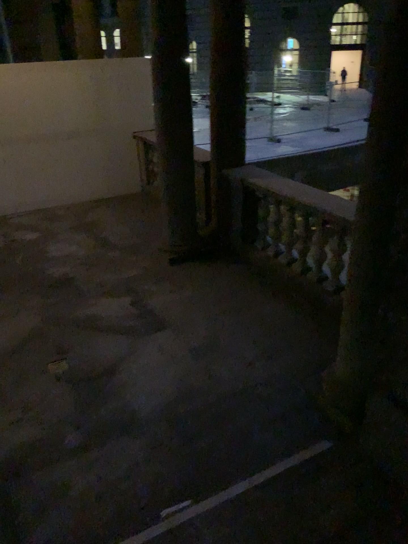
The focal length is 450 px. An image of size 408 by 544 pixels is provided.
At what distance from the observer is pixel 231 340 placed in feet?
12.7

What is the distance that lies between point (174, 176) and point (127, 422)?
9.06 ft

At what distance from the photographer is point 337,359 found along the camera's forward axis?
2.99 meters

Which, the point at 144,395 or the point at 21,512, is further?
the point at 144,395

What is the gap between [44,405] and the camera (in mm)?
3191

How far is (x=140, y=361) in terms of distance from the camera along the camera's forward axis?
143 inches

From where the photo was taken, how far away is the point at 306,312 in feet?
13.6

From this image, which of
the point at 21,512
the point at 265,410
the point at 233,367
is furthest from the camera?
the point at 233,367

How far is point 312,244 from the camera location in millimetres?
4223

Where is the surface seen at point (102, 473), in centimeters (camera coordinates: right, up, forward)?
(-60, -123, 266)

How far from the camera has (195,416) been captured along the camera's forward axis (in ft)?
10.1

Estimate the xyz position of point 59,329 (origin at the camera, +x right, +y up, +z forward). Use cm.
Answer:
(-130, -57, 408)

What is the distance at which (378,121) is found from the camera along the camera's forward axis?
223cm

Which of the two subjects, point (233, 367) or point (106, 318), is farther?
point (106, 318)

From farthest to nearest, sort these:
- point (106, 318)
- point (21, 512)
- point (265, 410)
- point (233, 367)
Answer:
point (106, 318) > point (233, 367) > point (265, 410) > point (21, 512)

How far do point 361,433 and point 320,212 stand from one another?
6.77 feet

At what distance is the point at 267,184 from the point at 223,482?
9.55ft

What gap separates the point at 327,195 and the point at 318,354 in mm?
1379

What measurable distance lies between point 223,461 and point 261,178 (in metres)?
2.90

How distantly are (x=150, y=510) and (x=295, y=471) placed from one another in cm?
81

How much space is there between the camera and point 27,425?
3025 millimetres

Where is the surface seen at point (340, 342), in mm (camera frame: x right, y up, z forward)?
(883, -491, 2906)

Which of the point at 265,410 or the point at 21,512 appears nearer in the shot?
the point at 21,512
